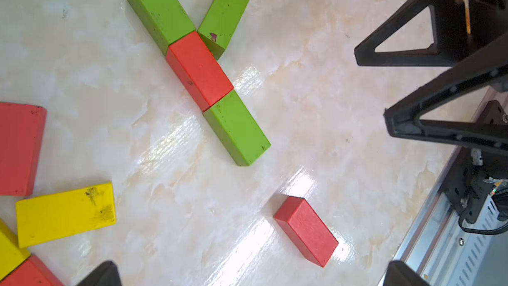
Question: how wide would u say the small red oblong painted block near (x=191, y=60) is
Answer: 3.5 cm.

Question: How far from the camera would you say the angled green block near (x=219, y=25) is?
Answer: 25.8 cm.

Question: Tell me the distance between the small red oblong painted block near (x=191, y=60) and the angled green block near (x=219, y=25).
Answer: 4.3 cm.

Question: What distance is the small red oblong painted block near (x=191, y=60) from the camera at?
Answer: 24.3 cm.

